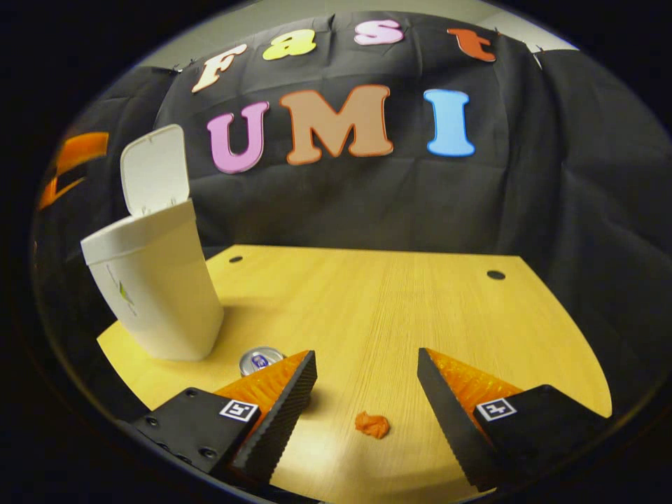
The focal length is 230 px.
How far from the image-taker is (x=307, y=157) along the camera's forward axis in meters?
0.710

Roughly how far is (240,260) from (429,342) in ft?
2.157

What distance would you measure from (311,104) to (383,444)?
3.099 ft

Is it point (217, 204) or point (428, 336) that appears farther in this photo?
point (217, 204)

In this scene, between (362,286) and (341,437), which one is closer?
(341,437)

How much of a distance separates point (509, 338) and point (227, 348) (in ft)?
1.632

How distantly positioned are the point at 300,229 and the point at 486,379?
77.8 cm

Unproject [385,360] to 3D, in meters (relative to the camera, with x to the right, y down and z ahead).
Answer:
(0.070, 0.179, 0.300)

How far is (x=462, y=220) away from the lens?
66.3 centimetres

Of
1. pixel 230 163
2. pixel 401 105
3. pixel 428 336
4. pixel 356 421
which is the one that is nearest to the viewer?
pixel 356 421

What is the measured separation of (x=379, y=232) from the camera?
0.752m

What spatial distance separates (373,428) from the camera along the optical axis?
0.607 ft

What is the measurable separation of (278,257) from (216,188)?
432 millimetres

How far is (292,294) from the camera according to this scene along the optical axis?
1.682 feet

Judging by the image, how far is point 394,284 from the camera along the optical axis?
0.516 m

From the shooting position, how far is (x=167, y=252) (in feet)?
0.827

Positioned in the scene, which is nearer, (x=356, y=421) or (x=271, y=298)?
(x=356, y=421)

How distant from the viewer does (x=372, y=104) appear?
1.945ft

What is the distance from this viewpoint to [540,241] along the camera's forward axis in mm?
597

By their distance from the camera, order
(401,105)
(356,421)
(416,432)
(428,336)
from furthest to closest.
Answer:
(401,105), (428,336), (356,421), (416,432)

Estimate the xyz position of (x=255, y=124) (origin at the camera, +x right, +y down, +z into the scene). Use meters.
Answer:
(-0.310, -0.537, 0.693)

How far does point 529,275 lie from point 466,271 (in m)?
0.203

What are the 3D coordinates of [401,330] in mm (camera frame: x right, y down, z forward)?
(110, 150, 359)
